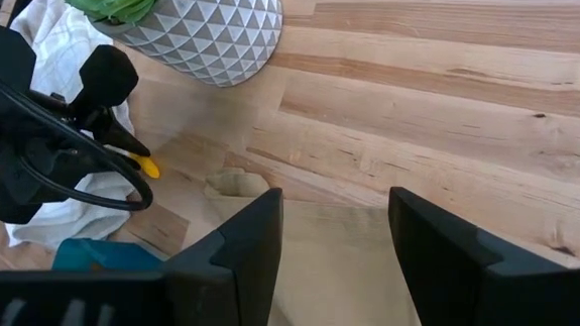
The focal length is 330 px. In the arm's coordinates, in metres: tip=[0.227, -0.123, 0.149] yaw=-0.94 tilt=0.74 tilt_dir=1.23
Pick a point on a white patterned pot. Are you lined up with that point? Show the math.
White patterned pot: at (209, 28)
Going straight down, the gripper lands at: (420, 213)
Gap right in the image: about -0.137 m
Gap up in the image: about 0.142 m
Image right, in the arm's axes = (cos(yaw), sin(yaw)) = (cos(-0.94), sin(-0.94)) = (0.590, -0.808)
Image up, in the arm's axes = (-sin(yaw), cos(yaw)) = (0.808, 0.590)
Move = gap right * image right + gap up * image up = -0.137 * (0.590, -0.808) + 0.142 * (0.808, 0.590) = (0.034, 0.194) m
New position = tip + move = (0.227, -0.123) + (0.034, 0.194) = (0.261, 0.071) m
Distance to move = sqrt(0.034^2 + 0.194^2) = 0.197 m
Lined up (within 0.02 m)? 0.197 >= 0.02, so no
